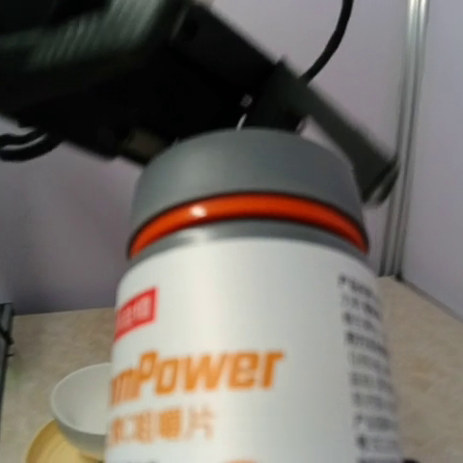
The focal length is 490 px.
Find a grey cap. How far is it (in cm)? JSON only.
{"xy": [251, 159], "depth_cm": 8.5}
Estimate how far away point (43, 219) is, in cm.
75.0
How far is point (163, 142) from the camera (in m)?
0.193
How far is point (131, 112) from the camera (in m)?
0.166
